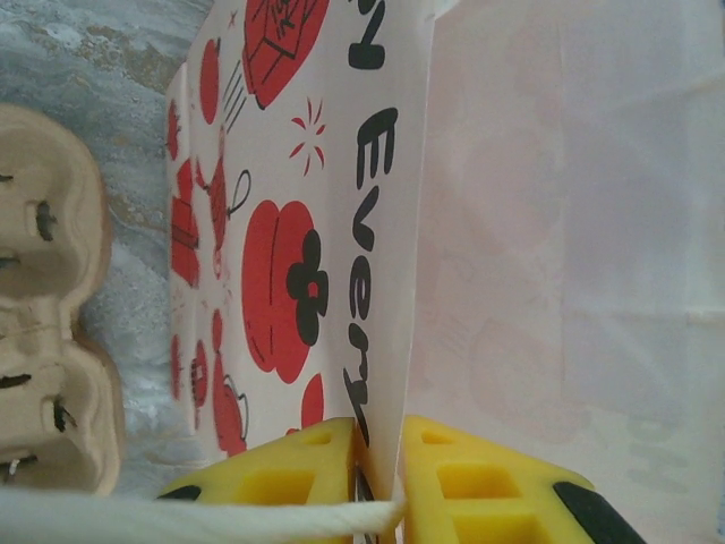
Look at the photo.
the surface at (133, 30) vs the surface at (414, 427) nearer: The surface at (414, 427)
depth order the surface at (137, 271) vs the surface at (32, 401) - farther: The surface at (137, 271)
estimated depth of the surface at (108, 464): 0.229 m
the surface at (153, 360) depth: 0.297 m
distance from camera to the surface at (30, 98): 0.257 m
